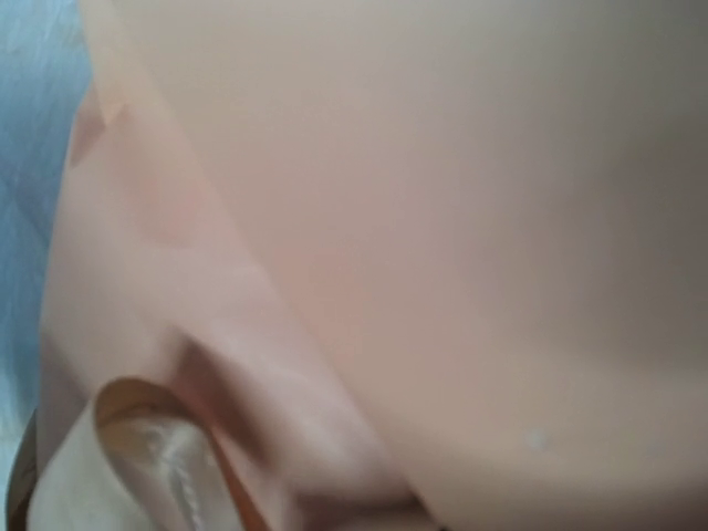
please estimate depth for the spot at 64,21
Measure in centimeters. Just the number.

25.7

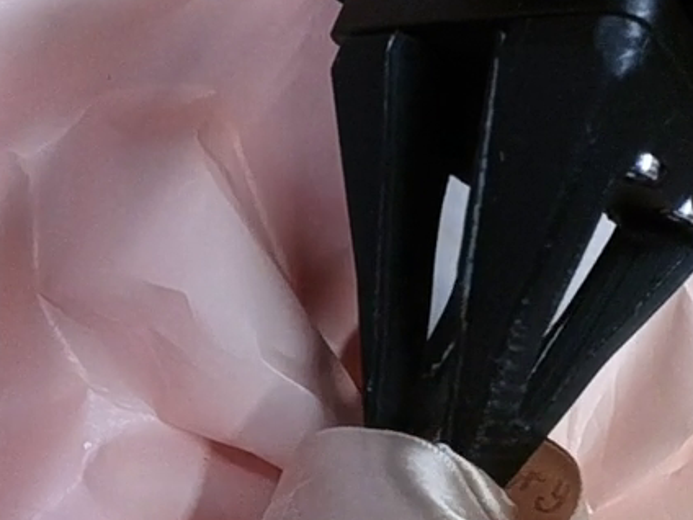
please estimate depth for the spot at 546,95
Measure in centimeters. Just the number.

7.0

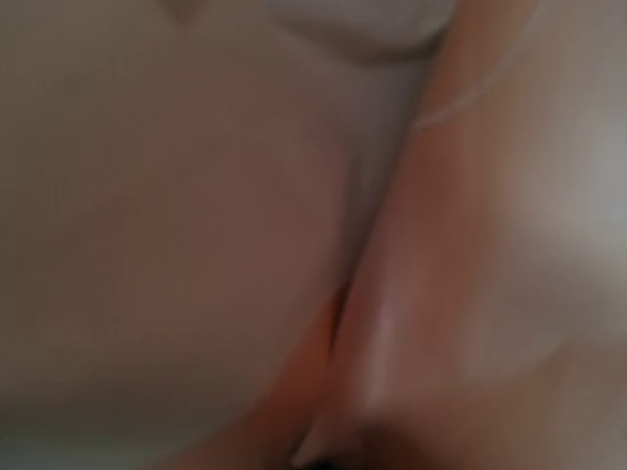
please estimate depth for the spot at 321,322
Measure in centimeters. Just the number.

10.8

